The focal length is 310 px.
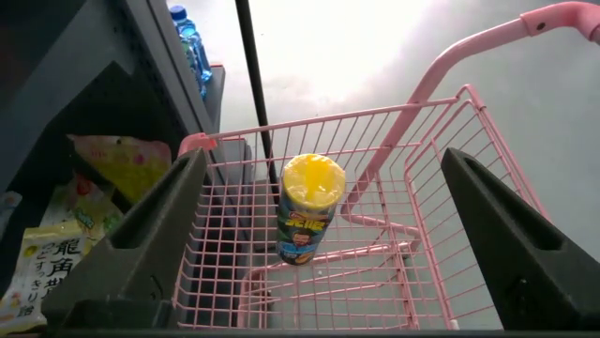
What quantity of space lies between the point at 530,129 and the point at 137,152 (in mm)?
1612

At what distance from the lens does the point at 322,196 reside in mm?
304

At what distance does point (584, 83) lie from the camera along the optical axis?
1.575m

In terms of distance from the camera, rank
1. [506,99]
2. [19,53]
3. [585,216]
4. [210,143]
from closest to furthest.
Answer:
[19,53] → [210,143] → [585,216] → [506,99]

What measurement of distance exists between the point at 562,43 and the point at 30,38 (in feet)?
7.976

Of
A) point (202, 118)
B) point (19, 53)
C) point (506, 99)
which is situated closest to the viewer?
point (19, 53)

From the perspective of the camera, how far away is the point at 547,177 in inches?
48.68

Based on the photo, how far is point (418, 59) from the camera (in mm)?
1688

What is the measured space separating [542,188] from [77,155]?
150.9 cm

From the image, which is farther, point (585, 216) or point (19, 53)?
point (585, 216)

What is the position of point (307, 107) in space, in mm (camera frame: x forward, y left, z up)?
(1467, -39, 290)

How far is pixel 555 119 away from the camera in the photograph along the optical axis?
1424 mm

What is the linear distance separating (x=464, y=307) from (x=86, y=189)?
103.5 cm

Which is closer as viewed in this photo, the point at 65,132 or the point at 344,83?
the point at 65,132

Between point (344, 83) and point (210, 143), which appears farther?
point (344, 83)

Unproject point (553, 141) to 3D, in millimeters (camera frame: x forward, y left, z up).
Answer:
(1347, -1134, 119)

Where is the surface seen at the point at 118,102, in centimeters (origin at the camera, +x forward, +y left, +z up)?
(43.7, 26.0, 9.4)

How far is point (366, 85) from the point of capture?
1561 millimetres

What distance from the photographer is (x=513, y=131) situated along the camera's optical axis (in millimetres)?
1379

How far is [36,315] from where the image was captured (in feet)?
1.510

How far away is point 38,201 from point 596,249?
163.4cm

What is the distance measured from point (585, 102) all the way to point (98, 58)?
2.002 metres

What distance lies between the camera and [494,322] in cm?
90.9
